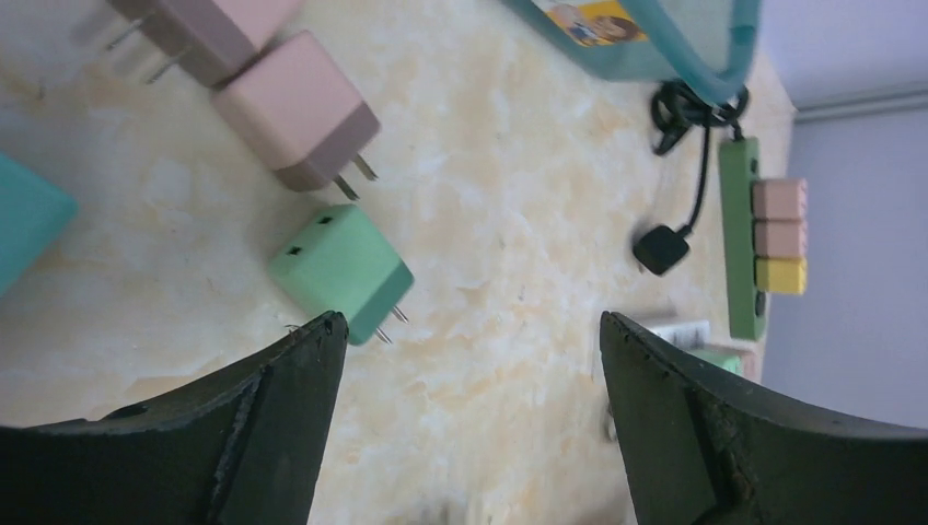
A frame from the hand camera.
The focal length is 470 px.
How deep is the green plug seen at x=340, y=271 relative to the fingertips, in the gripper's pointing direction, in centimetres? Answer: 3.2
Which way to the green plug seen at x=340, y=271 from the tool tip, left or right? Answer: left
